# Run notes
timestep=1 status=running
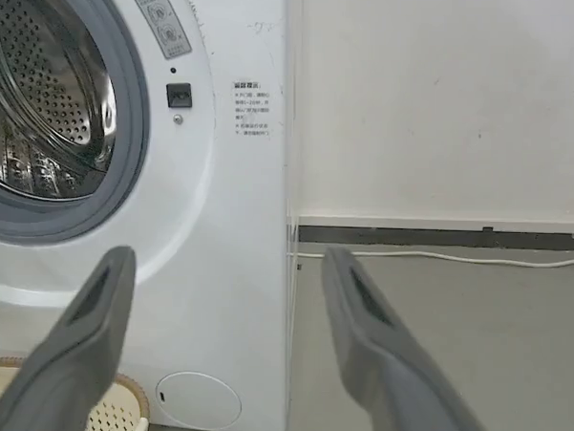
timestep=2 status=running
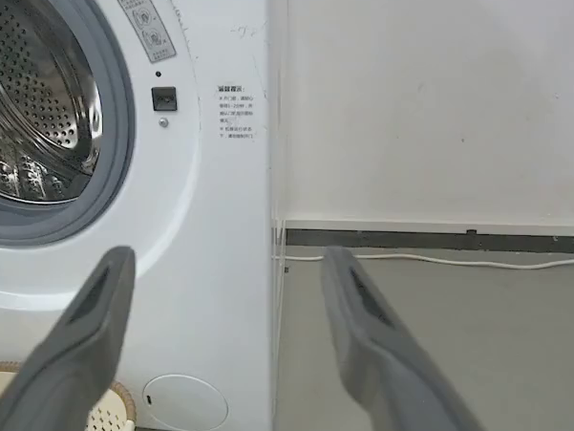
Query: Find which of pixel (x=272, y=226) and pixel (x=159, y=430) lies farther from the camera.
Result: pixel (x=159, y=430)
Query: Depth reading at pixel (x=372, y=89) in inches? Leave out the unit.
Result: 35.9
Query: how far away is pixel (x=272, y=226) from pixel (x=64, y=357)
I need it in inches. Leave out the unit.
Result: 15.5
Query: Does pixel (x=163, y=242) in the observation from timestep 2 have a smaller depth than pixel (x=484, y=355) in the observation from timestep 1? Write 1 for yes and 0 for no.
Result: 1
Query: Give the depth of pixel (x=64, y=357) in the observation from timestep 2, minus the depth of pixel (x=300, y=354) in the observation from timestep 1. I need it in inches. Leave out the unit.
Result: -27.9
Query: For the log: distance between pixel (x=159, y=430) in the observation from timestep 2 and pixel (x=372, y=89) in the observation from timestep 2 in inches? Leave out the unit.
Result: 27.3
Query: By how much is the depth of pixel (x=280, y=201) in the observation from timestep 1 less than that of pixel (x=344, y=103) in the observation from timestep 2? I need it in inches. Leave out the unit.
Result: 19.2
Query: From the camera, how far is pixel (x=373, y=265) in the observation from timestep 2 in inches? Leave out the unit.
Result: 40.3
